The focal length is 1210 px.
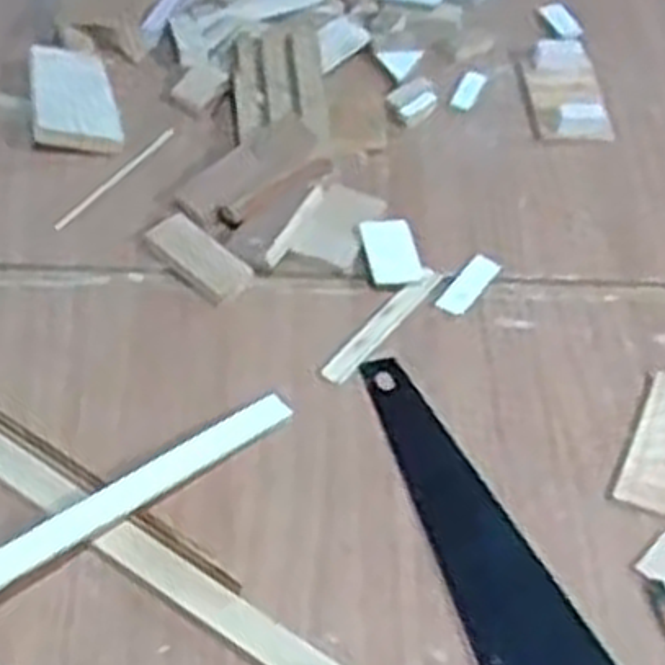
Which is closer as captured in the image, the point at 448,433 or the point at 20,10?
the point at 448,433

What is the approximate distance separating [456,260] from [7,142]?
1.404 ft

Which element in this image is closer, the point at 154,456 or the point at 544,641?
the point at 544,641

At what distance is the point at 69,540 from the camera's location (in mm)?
808

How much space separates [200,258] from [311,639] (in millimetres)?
369

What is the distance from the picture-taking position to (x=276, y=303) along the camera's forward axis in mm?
1019

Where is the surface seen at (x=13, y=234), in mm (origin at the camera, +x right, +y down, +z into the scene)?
(-281, -86, 1064)

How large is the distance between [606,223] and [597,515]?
0.317 meters

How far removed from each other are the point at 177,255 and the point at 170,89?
22.6 centimetres

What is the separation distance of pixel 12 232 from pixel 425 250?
0.361m

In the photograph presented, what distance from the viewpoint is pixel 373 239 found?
1062 millimetres

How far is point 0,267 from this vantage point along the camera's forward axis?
1036 mm

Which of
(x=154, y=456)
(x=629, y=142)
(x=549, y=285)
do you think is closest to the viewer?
(x=154, y=456)

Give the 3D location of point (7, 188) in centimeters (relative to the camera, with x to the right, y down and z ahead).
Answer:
(-29.4, -12.9, 109.8)

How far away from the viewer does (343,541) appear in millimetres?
864

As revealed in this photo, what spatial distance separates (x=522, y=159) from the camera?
1168 millimetres

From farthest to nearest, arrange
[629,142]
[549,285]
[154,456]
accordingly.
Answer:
[629,142], [549,285], [154,456]

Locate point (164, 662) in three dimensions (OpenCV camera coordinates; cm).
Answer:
(-11.1, 21.9, 78.0)

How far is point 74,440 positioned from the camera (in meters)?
0.894

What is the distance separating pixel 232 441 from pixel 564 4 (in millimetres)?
654

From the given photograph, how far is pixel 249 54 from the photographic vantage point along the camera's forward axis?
3.944 ft

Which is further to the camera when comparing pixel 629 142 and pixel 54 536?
pixel 629 142

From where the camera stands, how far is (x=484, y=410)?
3.126ft
